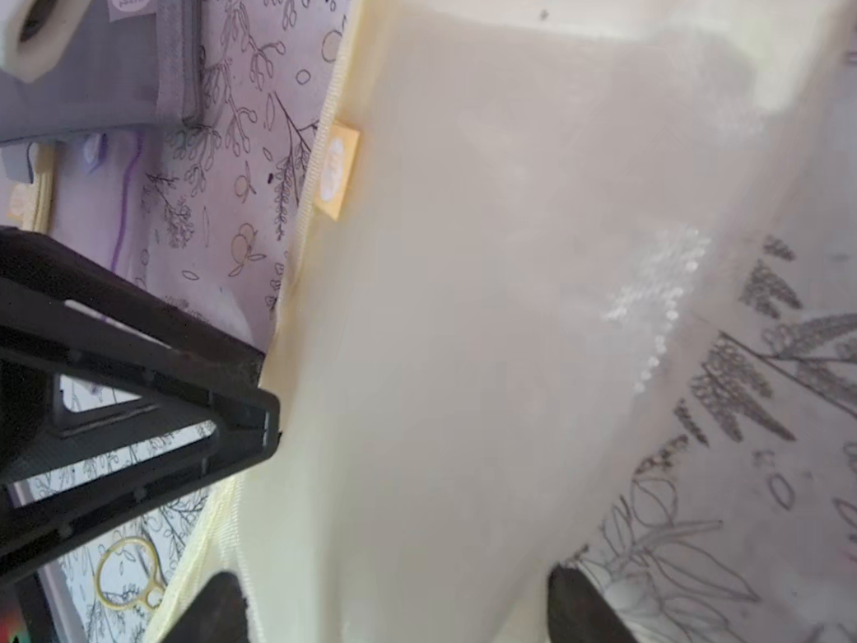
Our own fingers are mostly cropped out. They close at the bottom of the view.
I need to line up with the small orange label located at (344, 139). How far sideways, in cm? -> Probably 1.5 cm left.
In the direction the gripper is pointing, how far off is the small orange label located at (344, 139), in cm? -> 9.8 cm.
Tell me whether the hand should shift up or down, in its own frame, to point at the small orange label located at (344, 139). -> Move up.
